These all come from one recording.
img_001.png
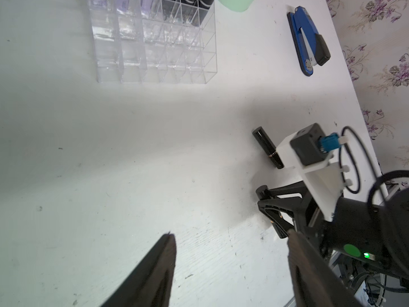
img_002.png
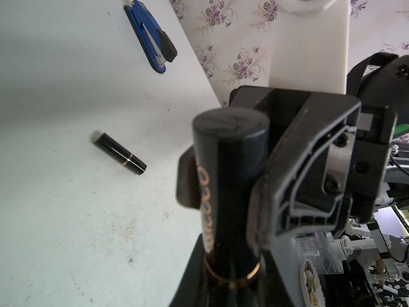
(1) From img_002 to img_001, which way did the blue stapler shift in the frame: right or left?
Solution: right
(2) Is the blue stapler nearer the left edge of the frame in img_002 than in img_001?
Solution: yes
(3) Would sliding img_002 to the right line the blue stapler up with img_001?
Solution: yes
